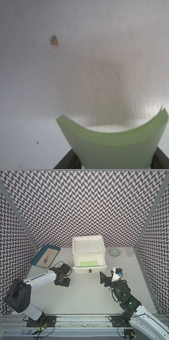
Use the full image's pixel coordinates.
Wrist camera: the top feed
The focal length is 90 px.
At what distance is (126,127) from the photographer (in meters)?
0.115

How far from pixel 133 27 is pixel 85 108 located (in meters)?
0.103

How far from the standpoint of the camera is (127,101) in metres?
0.106

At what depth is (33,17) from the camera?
0.395ft

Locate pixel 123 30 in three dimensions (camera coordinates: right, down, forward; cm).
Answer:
(3.9, -5.1, 9.0)

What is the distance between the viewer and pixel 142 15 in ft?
0.264

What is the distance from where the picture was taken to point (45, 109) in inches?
5.84

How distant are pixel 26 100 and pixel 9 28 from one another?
81 mm

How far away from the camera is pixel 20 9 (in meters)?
0.123

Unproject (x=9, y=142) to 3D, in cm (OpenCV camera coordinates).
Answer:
(-11.6, 8.8, 18.5)

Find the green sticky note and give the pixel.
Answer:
(112, 146)

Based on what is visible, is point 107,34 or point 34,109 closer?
point 107,34

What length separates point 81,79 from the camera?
0.119m

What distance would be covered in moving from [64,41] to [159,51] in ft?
0.332

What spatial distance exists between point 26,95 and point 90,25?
120 millimetres

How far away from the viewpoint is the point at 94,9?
9.6cm

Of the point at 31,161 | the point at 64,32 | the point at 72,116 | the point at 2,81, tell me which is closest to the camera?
the point at 64,32

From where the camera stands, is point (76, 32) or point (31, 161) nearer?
point (76, 32)
